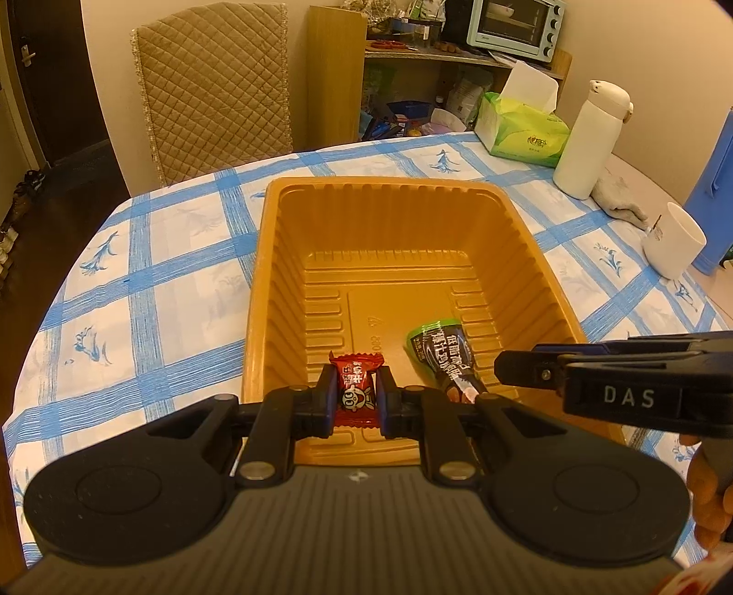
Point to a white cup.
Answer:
(674, 247)

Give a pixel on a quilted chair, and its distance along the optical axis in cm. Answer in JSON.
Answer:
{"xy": [213, 87], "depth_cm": 75.8}

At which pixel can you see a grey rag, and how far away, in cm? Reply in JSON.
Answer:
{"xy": [621, 197], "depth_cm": 40.0}

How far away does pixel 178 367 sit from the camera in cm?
22.9

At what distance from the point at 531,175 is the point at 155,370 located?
1.738ft

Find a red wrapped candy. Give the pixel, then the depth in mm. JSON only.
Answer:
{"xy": [355, 389], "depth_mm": 136}

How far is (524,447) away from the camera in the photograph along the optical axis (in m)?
0.063

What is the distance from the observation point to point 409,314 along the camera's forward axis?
0.275 metres

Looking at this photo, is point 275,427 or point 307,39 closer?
point 275,427

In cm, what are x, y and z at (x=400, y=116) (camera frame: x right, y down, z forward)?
(14.0, -57.4, 103.0)

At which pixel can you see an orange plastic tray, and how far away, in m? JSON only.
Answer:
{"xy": [275, 293], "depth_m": 0.212}

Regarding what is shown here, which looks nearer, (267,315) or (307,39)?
(267,315)

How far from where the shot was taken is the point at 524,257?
248mm

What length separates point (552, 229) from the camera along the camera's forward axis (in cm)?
36.8

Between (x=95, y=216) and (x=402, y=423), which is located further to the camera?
(x=95, y=216)

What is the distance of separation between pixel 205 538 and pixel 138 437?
1.41 inches

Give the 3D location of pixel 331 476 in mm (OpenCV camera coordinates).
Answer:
(-5, 36, 58)

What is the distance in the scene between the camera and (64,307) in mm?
247

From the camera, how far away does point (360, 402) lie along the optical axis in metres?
0.133

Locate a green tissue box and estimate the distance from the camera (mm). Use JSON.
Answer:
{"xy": [520, 131], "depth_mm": 432}

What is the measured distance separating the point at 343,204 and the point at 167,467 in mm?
256

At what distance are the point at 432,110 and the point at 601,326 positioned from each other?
1059mm

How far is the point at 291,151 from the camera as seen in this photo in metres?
1.002
